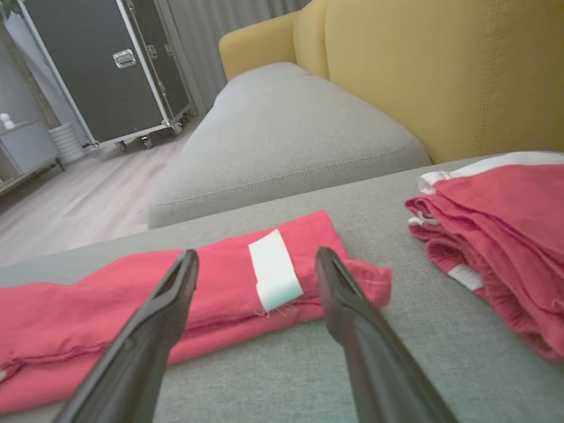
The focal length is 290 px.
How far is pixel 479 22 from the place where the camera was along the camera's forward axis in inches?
16.59

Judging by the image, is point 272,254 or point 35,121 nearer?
point 272,254

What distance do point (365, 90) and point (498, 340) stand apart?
871 mm

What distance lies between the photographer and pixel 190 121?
10.283 ft

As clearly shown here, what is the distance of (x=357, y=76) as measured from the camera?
96.5 cm

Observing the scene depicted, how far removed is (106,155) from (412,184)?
10.178ft

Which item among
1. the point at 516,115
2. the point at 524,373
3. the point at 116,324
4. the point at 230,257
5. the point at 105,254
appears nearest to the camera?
the point at 524,373

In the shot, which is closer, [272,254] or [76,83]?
[272,254]

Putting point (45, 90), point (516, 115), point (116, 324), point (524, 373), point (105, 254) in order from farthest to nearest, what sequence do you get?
point (45, 90)
point (516, 115)
point (105, 254)
point (116, 324)
point (524, 373)

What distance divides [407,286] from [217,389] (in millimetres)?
137

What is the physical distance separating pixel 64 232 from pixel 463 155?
1644 millimetres

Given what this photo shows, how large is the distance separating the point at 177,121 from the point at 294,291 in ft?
9.056

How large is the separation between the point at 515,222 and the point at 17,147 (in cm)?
299.2

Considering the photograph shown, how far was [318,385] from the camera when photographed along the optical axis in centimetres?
14.8

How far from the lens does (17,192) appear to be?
237.2 centimetres

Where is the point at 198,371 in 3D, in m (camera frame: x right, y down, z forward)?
(-0.050, 0.097, 0.163)

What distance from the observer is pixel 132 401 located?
0.056 m

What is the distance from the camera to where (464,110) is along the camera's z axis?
48.6 cm

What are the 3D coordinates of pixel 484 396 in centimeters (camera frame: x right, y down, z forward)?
(9.5, 8.6, 13.3)

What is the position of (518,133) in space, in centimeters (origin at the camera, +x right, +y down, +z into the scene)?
(35.0, -11.6, 46.2)

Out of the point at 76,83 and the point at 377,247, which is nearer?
the point at 377,247

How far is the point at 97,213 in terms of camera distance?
147.9 centimetres

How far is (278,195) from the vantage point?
1.718ft
